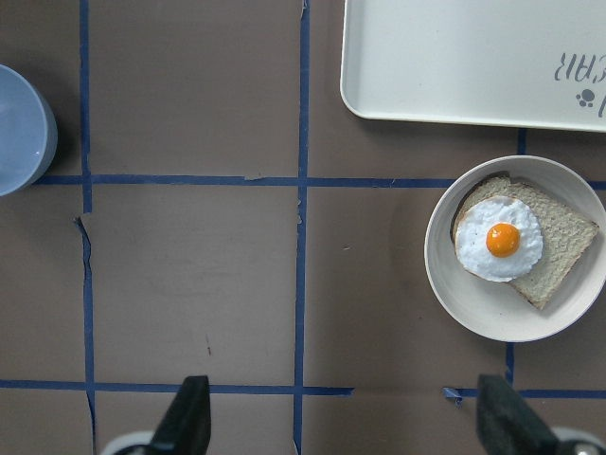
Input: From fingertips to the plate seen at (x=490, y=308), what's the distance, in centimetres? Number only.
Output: 38.4
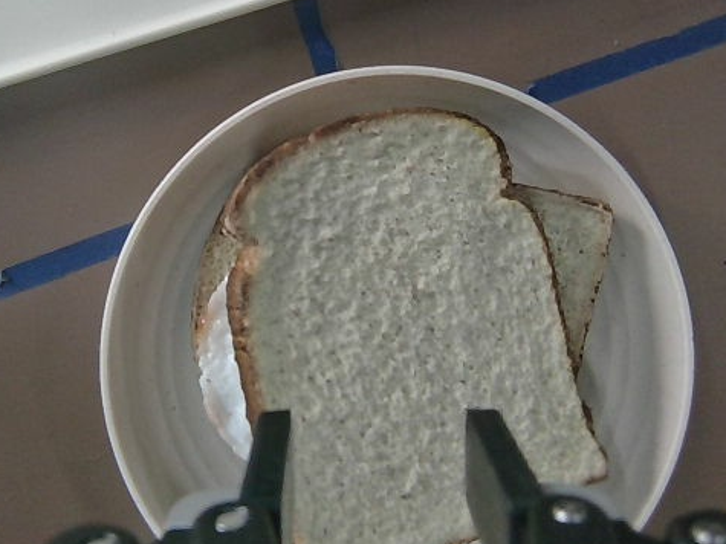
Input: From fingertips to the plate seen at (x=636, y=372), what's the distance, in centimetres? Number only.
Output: 13.3
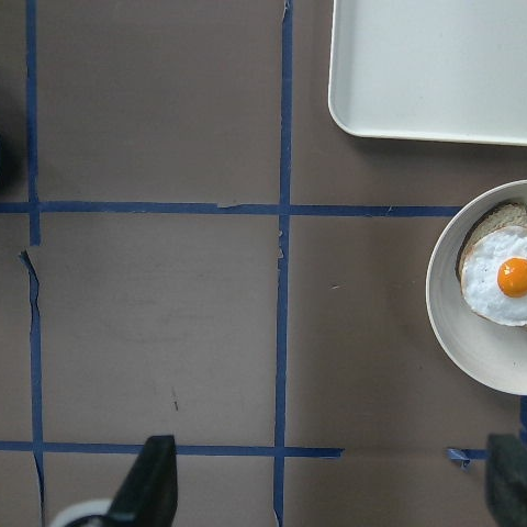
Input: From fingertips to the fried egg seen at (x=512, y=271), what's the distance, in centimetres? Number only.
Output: 35.3
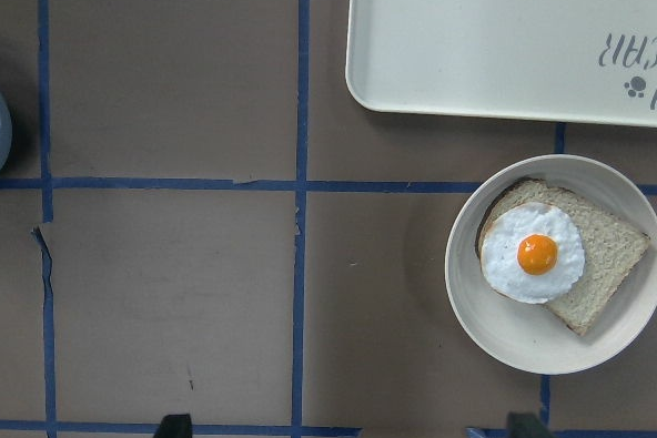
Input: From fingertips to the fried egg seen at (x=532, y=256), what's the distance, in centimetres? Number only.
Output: 34.9
